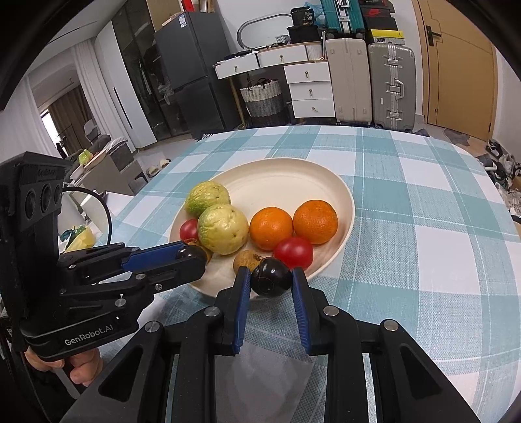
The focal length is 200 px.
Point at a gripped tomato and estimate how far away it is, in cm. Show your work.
Location: (293, 252)
Opposite edges: (281, 241), (311, 264)
Size in the image = √((311 - 281)² + (264 - 241)²) = 38 px
Real size ≈ 3.0 cm
Depth = focal length × real size / size in the image = 200 × 3.0 / 38 = 15.8 cm
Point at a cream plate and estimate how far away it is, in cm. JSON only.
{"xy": [281, 182], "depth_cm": 25.7}
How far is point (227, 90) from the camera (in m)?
1.942
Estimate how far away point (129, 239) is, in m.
0.265
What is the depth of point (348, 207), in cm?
18.1
